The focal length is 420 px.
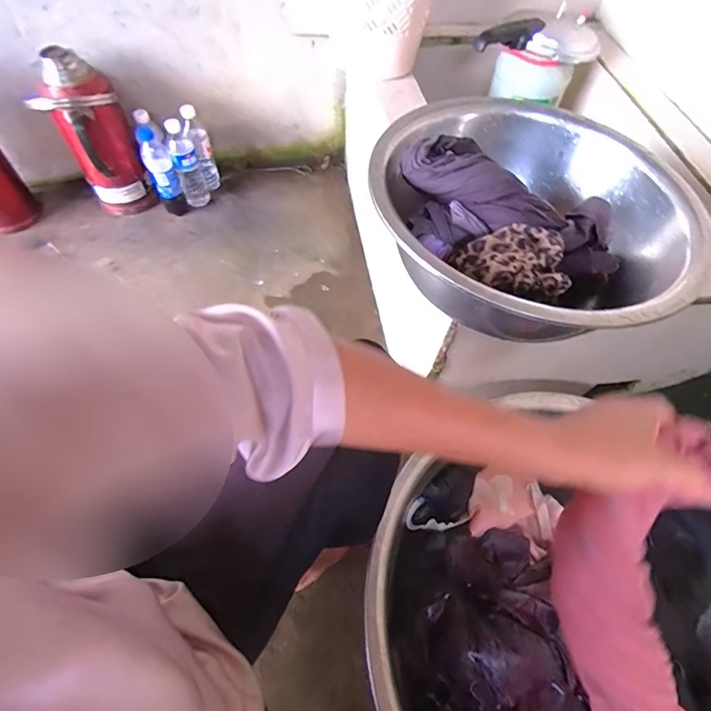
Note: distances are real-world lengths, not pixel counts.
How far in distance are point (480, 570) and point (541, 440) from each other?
1.513 ft

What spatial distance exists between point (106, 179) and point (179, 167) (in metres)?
0.190

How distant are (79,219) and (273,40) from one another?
69.4cm

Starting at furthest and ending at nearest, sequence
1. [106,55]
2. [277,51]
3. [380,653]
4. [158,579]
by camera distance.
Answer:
[277,51] → [106,55] → [380,653] → [158,579]

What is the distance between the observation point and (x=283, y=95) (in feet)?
3.867

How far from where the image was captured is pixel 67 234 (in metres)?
1.139

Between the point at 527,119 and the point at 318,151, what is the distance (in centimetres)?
81.8

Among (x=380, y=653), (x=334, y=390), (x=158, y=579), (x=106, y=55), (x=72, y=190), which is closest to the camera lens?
(x=334, y=390)

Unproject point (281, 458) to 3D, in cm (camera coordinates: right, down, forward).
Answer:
(-5.1, 7.1, 29.4)

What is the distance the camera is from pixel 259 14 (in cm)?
101.0

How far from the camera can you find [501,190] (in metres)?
0.524

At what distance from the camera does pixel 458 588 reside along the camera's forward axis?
0.639m

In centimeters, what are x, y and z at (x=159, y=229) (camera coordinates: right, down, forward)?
(-52.4, -33.9, 114.3)

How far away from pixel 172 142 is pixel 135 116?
0.421 feet

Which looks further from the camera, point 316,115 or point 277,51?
point 316,115

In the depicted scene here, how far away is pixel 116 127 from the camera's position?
3.194 feet

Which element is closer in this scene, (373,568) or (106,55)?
(373,568)

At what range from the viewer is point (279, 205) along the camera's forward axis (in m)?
1.171

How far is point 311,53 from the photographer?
1.098 meters

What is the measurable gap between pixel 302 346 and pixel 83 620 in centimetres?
18.0

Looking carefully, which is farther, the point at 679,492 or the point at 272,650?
the point at 272,650

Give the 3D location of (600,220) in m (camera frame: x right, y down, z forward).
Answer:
(0.331, -0.182, 0.568)

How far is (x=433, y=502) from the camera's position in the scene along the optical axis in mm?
704
